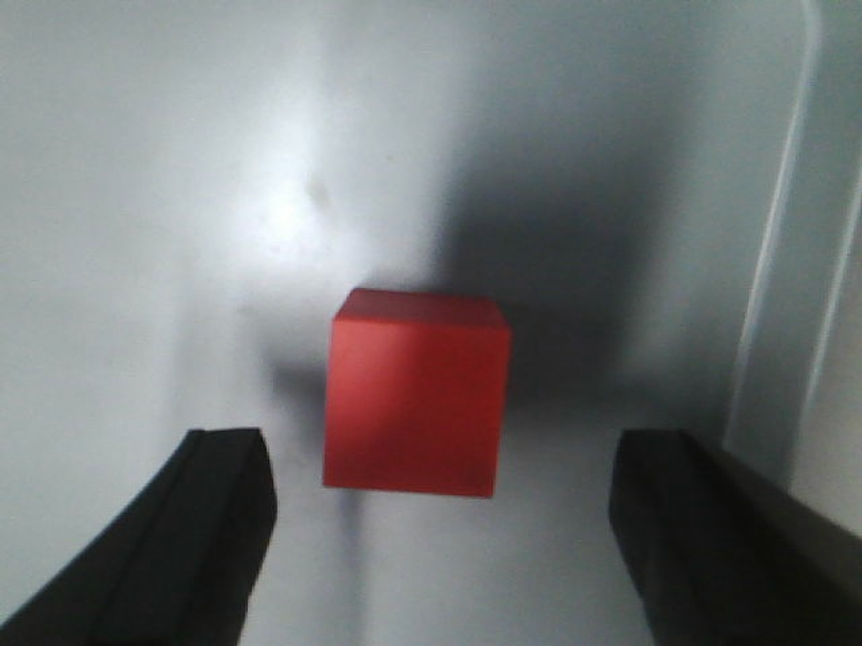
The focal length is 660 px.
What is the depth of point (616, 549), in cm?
16.9
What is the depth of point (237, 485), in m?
0.106
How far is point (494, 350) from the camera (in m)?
0.126
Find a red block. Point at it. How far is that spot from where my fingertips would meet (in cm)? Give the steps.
Where the fingertips would meet: at (434, 465), depth ≈ 12.0 cm
Red block: at (418, 360), depth ≈ 12.6 cm
Forward = object depth - fingertip depth = 12.6 - 12.0 = 0.6 cm
Right of the fingertips ≈ -0.3 cm
Down from the fingertips ≈ -1.9 cm
Distance = sqrt(forward^2 + right^2 + down^2) = sqrt(0.6^2 + (-0.3)^2 + (-1.9)^2) = 2.0 cm
